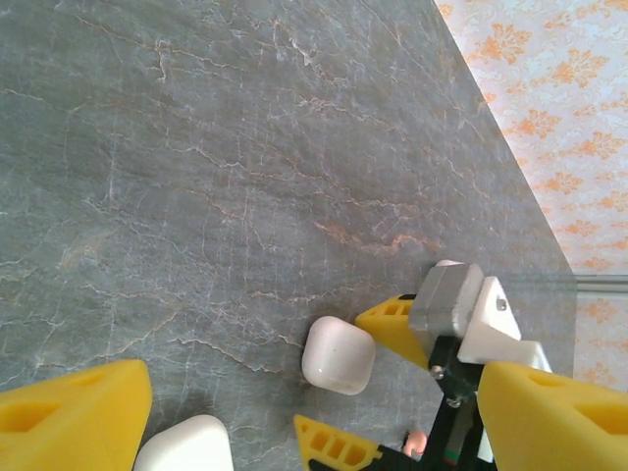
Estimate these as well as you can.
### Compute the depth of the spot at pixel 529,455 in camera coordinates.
0.072 m from the camera.

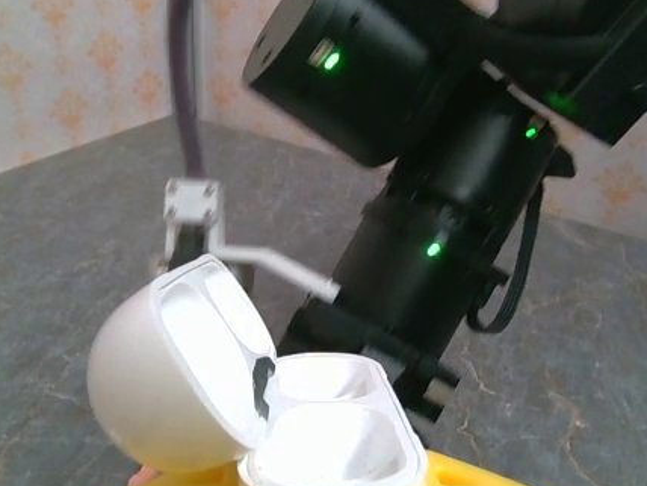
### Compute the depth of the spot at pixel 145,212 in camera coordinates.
0.605 m from the camera.

